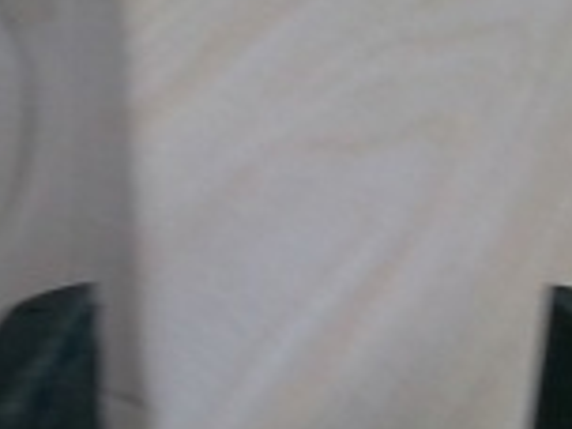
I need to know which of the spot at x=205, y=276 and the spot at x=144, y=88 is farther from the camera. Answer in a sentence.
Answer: Between the spot at x=205, y=276 and the spot at x=144, y=88, the one lying at greater depth is the spot at x=144, y=88.
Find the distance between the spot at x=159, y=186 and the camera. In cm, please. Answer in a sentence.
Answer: Relative to the camera, the spot at x=159, y=186 sits at a depth of 17.4 centimetres.
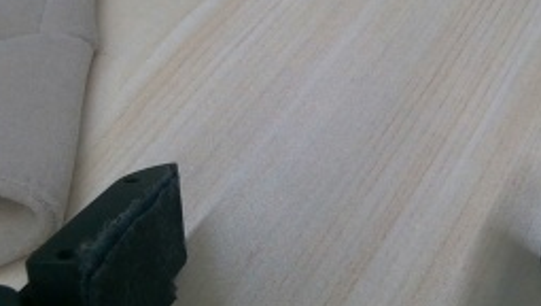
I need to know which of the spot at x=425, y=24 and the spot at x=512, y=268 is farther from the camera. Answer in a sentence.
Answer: Between the spot at x=425, y=24 and the spot at x=512, y=268, the one lying at greater depth is the spot at x=425, y=24.
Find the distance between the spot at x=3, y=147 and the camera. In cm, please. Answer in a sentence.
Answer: Relative to the camera, the spot at x=3, y=147 sits at a depth of 11.2 centimetres.
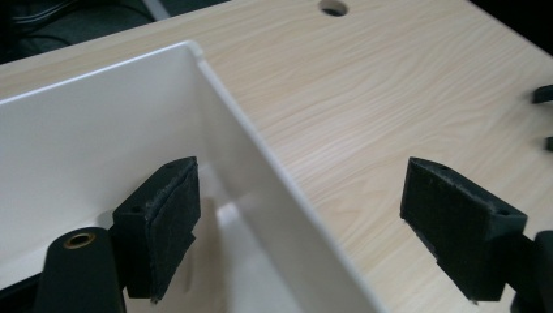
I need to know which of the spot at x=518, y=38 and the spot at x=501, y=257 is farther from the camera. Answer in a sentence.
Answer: Between the spot at x=518, y=38 and the spot at x=501, y=257, the one lying at greater depth is the spot at x=518, y=38.
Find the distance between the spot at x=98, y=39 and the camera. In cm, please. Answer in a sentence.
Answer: Relative to the camera, the spot at x=98, y=39 sits at a depth of 37.1 centimetres.
